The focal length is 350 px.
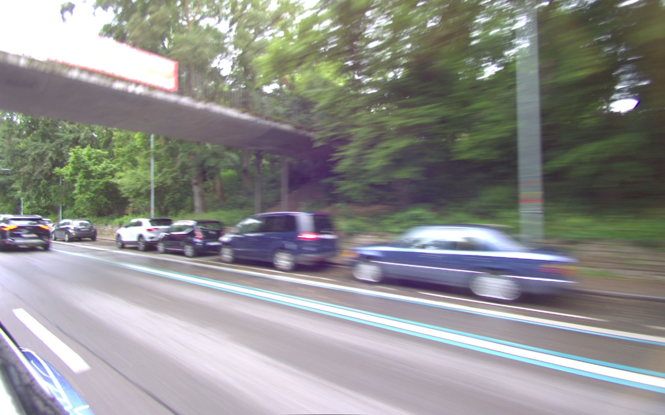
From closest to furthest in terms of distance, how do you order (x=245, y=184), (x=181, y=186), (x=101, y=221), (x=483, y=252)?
(x=483, y=252) < (x=181, y=186) < (x=245, y=184) < (x=101, y=221)

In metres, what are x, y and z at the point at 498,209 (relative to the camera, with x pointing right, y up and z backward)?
(5.50, -0.10, -11.07)

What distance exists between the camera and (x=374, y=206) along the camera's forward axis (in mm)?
16355

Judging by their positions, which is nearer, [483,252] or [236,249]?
[483,252]

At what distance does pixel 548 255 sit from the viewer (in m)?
5.96

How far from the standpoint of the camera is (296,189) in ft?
73.5

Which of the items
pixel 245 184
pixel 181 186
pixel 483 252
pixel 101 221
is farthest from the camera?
pixel 101 221

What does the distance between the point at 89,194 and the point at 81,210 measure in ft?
29.2

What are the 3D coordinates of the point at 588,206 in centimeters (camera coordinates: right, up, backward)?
(761, 0, -1008)

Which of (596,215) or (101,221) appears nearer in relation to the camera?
(596,215)

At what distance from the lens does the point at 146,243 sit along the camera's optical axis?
1603cm

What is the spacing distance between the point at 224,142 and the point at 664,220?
599 inches

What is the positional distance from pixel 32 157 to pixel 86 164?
426 inches

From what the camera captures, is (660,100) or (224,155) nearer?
(660,100)

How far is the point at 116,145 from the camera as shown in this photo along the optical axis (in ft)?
113

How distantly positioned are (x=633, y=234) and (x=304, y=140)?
1238cm

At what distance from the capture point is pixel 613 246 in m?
8.35

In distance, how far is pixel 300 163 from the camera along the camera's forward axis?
22.7 m

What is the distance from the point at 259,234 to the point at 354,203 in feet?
23.8

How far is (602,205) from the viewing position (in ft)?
34.7

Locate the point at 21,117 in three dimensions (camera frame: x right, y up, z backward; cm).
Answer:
(-2976, 841, -3360)

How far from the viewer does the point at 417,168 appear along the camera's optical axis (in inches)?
455

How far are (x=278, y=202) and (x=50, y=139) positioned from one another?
30171 mm
